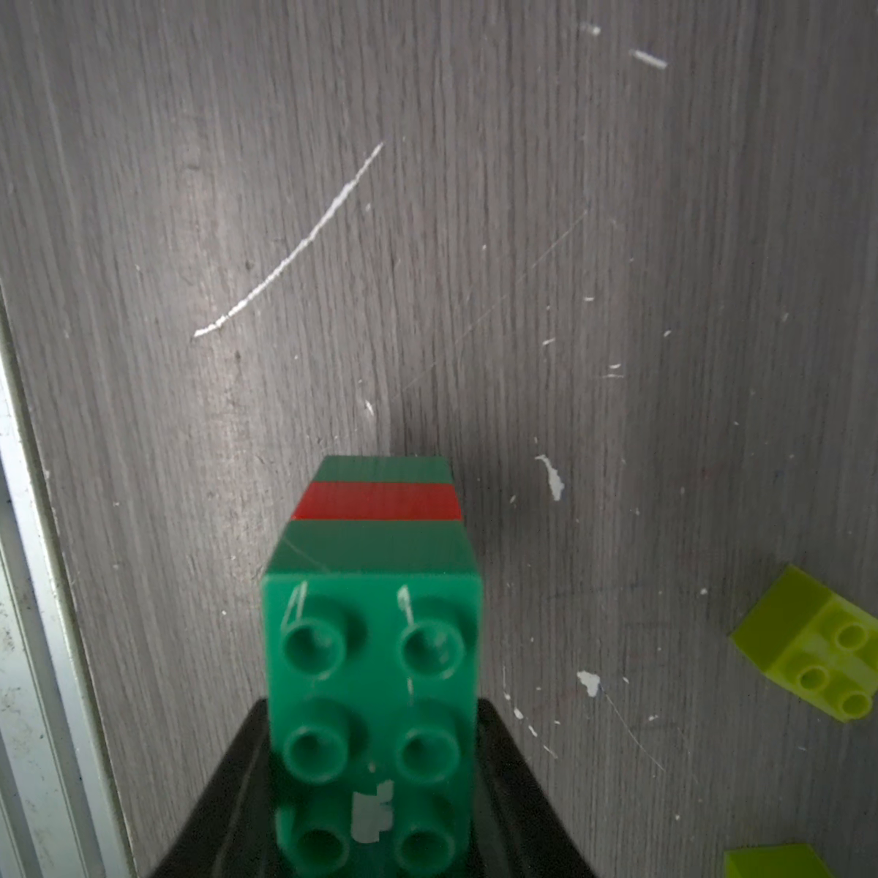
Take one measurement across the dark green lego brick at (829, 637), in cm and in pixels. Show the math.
True span ~ 2.9 cm
Opposite edges: (794, 693), (851, 604)
Span in the image = sqrt((851 - 794)**2 + (693 - 604)**2) = 106 px
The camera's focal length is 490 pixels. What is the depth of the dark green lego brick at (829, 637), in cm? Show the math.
Distance from the camera = focal length * true span / span in the image = 490 * 2.9 / 106 = 13.4 cm
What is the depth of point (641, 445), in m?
0.149
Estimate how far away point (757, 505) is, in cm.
15.1
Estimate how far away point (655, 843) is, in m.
0.185
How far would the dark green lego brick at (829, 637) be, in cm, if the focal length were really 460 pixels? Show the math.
Distance from the camera = focal length * true span / span in the image = 460 * 2.9 / 106 = 12.6 cm
